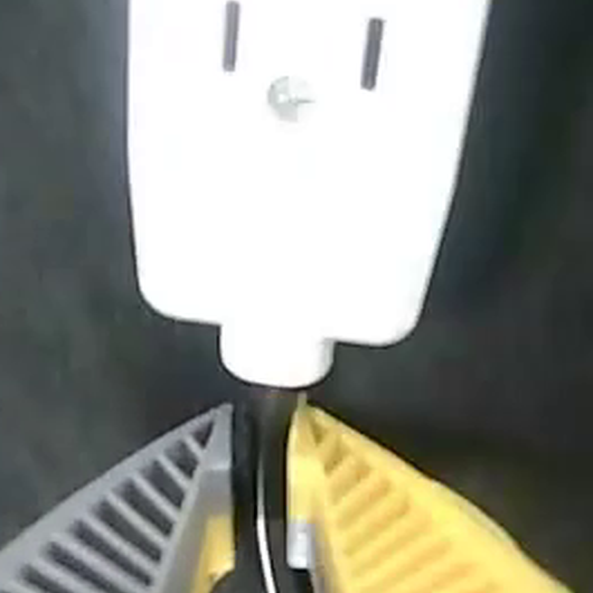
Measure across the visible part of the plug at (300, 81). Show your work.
True size ≈ 3.0 cm
Opposite edges: (131, 63), (471, 100)
Size in pixels = sqrt((471 - 131)^2 + (100 - 63)^2) = 342 px
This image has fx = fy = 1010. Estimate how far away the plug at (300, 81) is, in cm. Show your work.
Distance = focal length * true size / size in pixels = 1010 * 3.0 / 342 = 8.9 cm
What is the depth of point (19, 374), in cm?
10.5
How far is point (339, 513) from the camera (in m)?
0.10
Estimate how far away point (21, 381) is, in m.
0.10
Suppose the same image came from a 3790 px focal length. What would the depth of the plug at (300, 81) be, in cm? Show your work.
Distance = focal length * true size / size in pixels = 3790 * 3.0 / 342 = 33.2 cm
